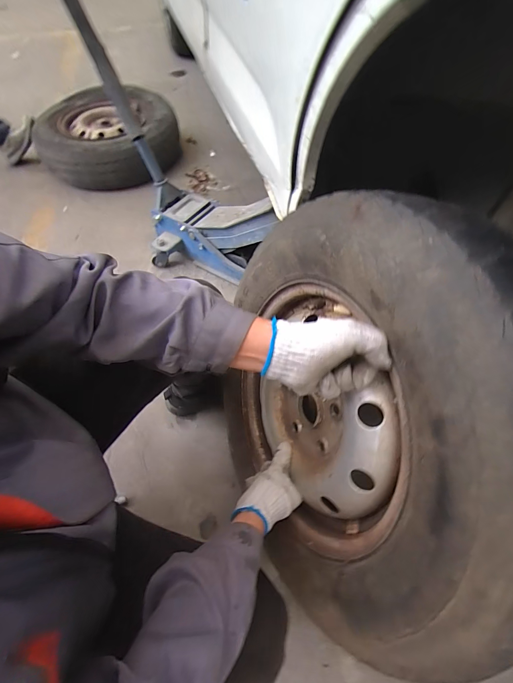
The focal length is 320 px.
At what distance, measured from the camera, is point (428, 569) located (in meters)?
0.275

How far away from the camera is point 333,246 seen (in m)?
0.369

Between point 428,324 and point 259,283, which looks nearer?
point 428,324

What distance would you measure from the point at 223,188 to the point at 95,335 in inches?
48.44

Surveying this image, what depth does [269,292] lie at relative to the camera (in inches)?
20.73

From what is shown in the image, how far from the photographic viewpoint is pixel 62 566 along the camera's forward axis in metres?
0.262

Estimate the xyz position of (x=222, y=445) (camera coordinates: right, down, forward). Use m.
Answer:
(-0.084, 0.255, 0.779)

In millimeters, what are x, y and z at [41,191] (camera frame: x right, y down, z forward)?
(-981, -684, 1443)

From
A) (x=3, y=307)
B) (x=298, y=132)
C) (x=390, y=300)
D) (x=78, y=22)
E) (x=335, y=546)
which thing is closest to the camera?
(x=3, y=307)

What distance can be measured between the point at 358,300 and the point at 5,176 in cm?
185.1

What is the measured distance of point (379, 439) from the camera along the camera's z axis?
1.176ft

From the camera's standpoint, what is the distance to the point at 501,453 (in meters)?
0.228

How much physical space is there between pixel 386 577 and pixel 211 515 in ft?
1.510

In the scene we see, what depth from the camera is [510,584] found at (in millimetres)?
229

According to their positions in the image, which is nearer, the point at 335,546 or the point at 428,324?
the point at 428,324

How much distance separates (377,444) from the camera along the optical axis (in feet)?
1.180

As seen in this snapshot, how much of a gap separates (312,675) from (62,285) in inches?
29.36

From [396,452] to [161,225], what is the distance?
993 millimetres

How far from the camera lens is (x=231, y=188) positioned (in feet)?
4.481

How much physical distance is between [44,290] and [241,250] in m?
0.797

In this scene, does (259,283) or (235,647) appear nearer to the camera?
(235,647)

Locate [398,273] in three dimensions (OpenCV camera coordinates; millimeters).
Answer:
(133, -64, 297)

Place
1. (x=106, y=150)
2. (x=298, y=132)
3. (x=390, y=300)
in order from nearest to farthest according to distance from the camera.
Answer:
(x=390, y=300) < (x=298, y=132) < (x=106, y=150)
